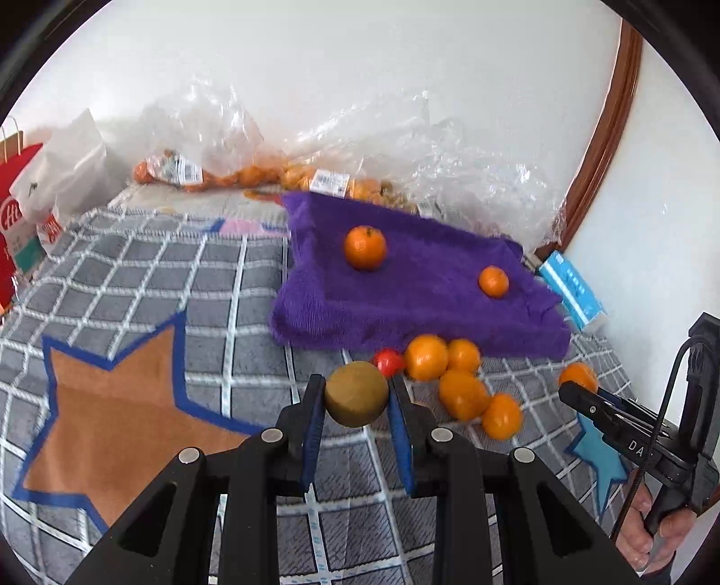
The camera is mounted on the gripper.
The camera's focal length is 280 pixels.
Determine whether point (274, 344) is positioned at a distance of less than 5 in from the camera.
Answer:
no
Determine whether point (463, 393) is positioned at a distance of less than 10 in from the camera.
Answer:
yes
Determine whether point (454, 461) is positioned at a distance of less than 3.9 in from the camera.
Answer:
yes
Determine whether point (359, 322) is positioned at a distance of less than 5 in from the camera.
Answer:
no
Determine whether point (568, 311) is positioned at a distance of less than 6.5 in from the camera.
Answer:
no
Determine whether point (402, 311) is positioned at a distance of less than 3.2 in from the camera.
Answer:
no
